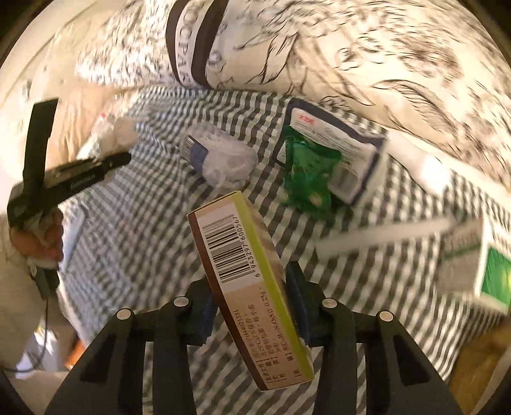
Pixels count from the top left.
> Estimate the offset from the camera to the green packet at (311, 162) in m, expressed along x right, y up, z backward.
0.050, 0.046, -0.167
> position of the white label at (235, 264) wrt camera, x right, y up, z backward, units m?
-0.009, -0.023, -0.085
